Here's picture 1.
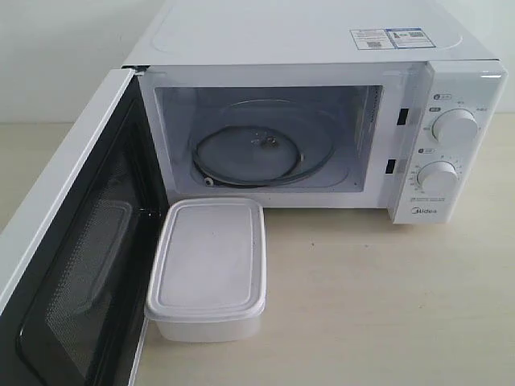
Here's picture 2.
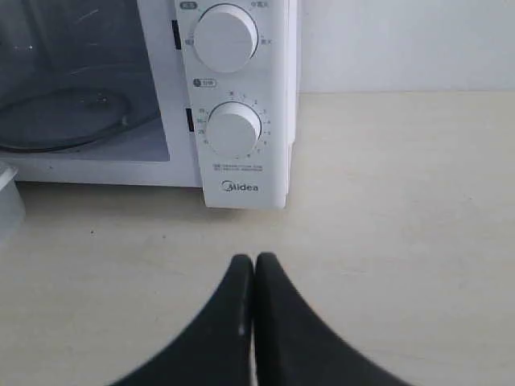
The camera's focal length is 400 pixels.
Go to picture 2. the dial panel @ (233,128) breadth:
0.043 metres
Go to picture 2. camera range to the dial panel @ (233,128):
0.332 metres
